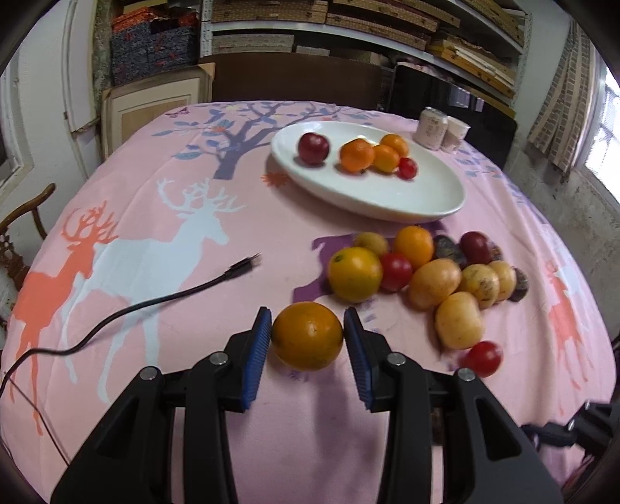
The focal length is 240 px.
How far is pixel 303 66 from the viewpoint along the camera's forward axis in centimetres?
86.3

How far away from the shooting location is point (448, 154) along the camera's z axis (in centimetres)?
44.9

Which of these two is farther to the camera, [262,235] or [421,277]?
[262,235]

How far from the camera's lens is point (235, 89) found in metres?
0.89

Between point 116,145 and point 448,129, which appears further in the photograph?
point 116,145

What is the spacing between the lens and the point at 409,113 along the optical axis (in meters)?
0.95

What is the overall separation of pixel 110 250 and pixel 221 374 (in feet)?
0.58

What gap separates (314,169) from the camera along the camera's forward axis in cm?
27.7

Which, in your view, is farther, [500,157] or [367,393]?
[500,157]

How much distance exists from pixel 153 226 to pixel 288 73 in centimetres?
107.9

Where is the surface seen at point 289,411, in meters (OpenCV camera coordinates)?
(-0.009, 0.088, 0.113)

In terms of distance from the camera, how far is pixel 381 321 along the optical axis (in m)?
0.16

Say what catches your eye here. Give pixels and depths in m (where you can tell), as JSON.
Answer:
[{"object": "white oval plate", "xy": [388, 198], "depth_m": 0.256}, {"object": "can", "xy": [434, 128], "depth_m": 0.407}, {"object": "pink tablecloth", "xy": [163, 217], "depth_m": 0.196}, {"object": "yellow melon", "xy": [459, 320], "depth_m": 0.132}, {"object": "black cable", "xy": [155, 302]}]

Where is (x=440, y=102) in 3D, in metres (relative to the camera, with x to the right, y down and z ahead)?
(0.695, -0.788, 0.898)

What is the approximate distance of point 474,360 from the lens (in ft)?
0.41

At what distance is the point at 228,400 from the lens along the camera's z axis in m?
0.06

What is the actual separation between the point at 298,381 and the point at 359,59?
4.422 ft

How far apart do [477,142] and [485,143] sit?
0.07 meters
